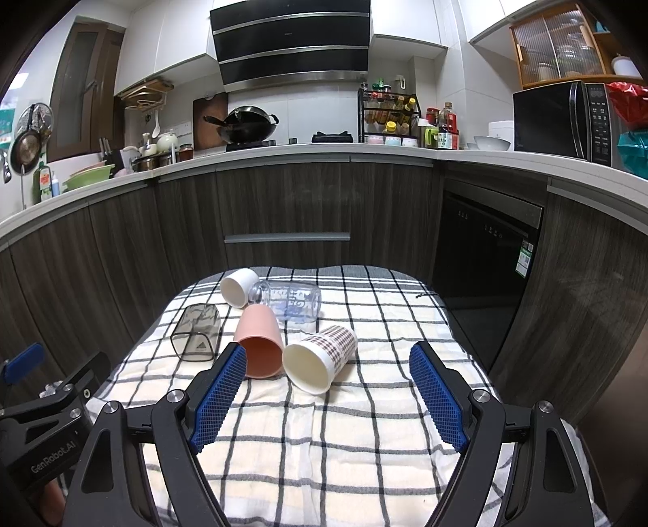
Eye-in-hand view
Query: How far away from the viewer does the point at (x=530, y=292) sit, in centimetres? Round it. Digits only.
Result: 44
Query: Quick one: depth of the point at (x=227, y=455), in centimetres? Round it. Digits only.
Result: 21
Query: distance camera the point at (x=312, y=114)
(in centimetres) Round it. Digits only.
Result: 132
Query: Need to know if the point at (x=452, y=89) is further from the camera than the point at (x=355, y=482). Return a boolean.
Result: True
